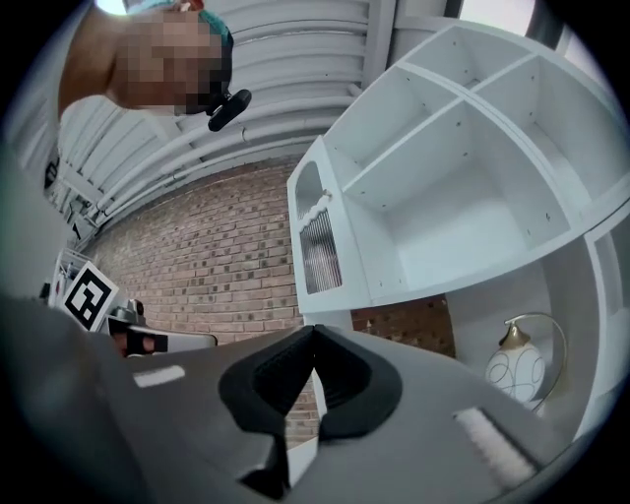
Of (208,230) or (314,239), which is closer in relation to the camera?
(314,239)

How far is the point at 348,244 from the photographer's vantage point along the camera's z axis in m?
0.354

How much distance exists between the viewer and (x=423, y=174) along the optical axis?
350 mm

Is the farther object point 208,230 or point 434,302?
point 208,230

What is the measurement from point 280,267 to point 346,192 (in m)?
0.577

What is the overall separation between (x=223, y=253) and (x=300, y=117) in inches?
45.60

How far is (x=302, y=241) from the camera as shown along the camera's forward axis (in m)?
0.551

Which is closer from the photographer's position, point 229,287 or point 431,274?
point 431,274

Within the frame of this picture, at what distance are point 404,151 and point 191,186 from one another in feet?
5.675

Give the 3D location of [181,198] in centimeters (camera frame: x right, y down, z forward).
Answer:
(-129.4, -50.3, 111.2)

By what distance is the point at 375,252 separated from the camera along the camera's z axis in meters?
0.390

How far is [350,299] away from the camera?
1.086 ft

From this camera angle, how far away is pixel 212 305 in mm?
763

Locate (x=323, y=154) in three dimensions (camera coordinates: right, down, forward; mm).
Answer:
(31, -350, 485)

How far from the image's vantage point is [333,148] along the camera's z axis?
53.1 centimetres

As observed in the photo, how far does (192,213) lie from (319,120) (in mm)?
1258

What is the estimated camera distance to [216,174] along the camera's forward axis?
1.179m

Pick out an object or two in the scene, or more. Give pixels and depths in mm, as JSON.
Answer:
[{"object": "door", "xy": [321, 247], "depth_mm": 464}]
